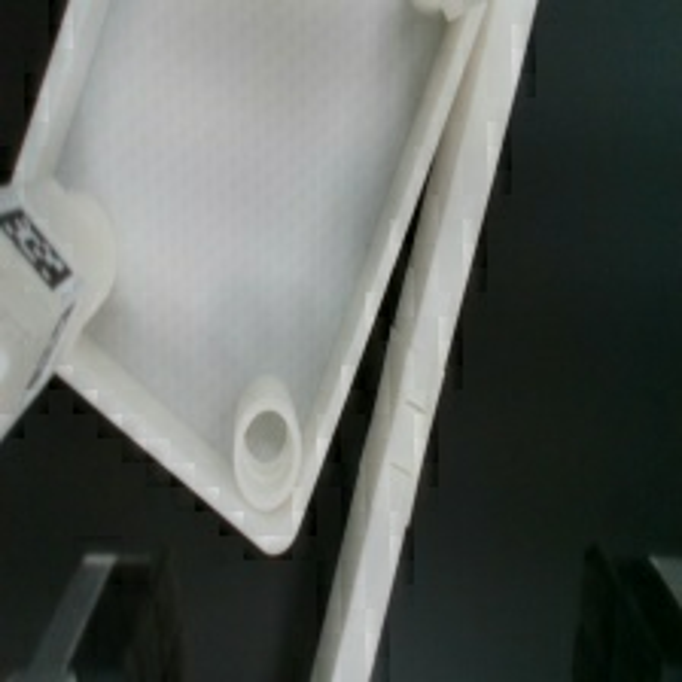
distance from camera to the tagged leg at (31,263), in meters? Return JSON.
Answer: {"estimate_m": 0.149}
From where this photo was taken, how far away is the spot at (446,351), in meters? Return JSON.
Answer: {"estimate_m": 0.251}
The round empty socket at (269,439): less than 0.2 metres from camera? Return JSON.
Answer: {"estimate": false}
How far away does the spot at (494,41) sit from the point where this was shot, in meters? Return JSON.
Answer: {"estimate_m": 0.234}
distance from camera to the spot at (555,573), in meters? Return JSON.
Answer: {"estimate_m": 0.318}
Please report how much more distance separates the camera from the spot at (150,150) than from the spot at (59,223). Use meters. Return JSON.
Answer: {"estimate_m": 0.050}
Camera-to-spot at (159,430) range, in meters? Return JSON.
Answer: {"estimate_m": 0.228}
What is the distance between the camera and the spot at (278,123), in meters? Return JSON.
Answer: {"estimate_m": 0.244}
